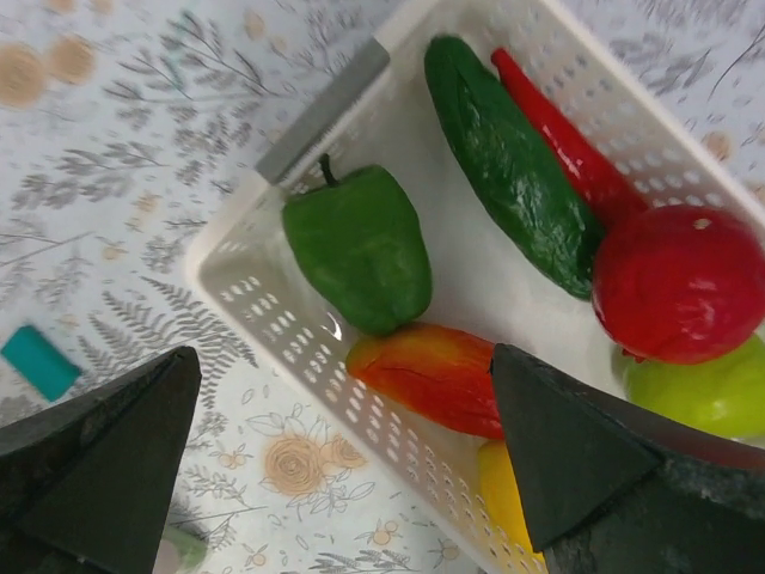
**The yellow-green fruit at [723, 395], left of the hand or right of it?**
From what I can see, right.

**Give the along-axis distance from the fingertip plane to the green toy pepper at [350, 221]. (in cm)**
About 10.8 centimetres, forward only.

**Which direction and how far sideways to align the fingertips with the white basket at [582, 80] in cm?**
11.4 centimetres right to line up with the white basket.

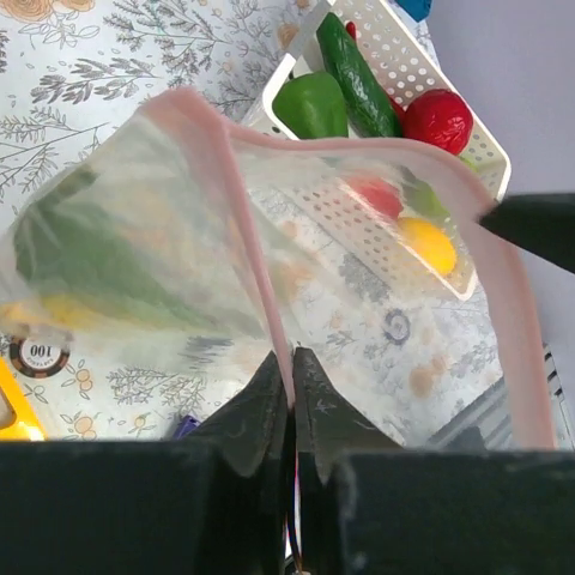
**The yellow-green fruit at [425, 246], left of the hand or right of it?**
From what I can see, right.

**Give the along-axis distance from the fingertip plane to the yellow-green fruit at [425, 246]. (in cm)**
About 28.4 centimetres, forward only.

